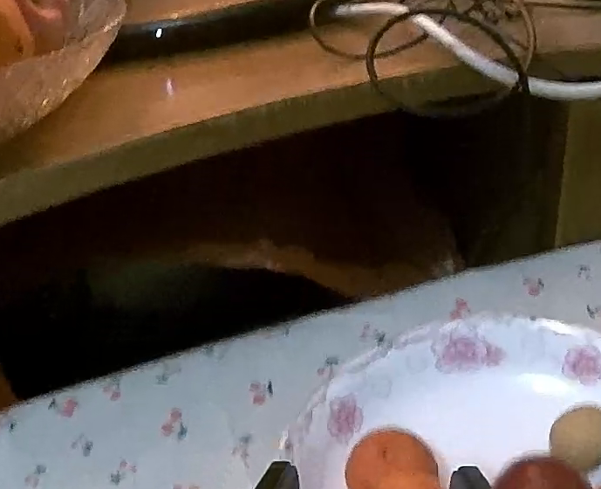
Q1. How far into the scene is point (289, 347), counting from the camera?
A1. 33.7 centimeters

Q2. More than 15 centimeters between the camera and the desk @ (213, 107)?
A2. Yes

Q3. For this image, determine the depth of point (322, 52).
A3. 33.4 centimeters

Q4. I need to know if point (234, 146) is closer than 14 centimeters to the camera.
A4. No

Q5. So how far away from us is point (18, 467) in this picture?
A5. 29.1 centimeters

